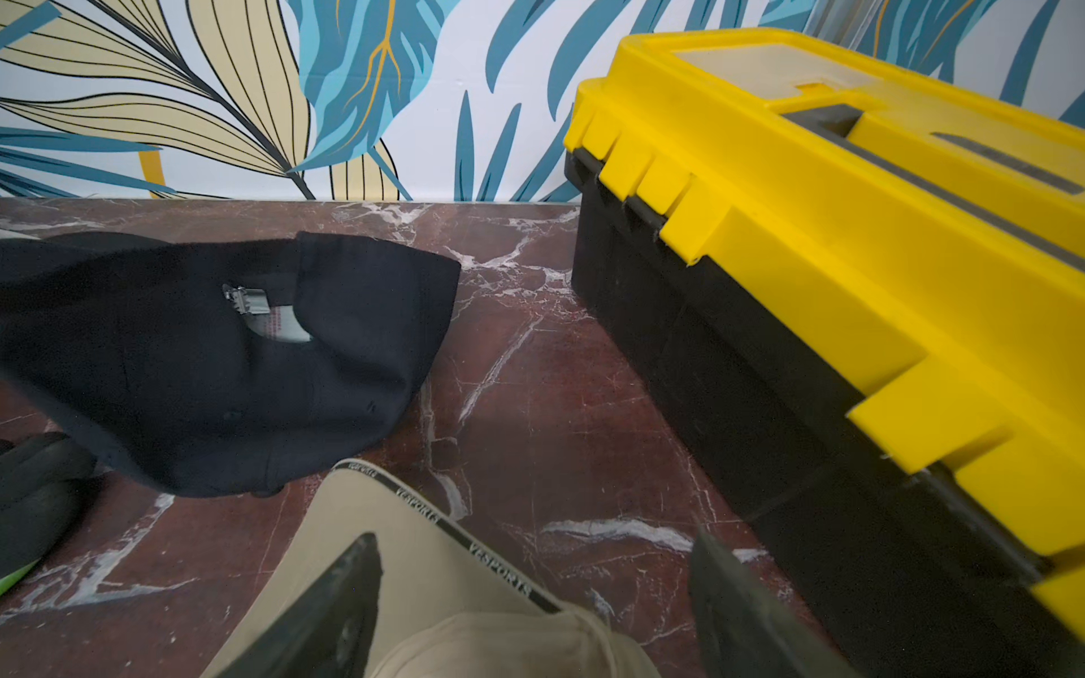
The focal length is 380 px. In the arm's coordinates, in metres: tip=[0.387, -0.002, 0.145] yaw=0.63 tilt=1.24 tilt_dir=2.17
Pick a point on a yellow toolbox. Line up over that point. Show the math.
Yellow toolbox: at (883, 199)
Going straight down, the gripper lands at: (516, 641)
Error right in the picture ~ 0.110 m
Error up in the picture ~ 0.086 m
Picture right, in the arm's axes = (cos(yaw), sin(yaw)) = (cos(0.63), sin(0.63)) = (0.808, 0.589)
Picture up, in the arm's axes = (-sin(yaw), cos(yaw)) = (-0.589, 0.808)
Move = error right * picture right + error up * picture up = 0.110 * (0.808, 0.589) + 0.086 * (-0.589, 0.808) = (0.038, 0.134) m
Goal = tip + move = (0.387, -0.002) + (0.038, 0.134) = (0.425, 0.132) m
Distance to move = sqrt(0.038**2 + 0.134**2) = 0.139 m
Lined up already (within 0.02 m)? 0.139 >= 0.02, so no
